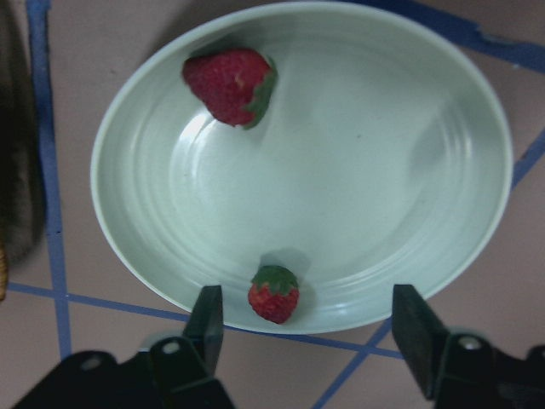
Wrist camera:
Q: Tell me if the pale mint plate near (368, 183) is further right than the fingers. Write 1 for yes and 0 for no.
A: 1
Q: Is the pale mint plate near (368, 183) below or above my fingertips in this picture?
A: above
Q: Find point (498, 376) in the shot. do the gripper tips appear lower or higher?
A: higher
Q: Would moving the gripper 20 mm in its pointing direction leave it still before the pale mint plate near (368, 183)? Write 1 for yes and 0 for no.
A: 1
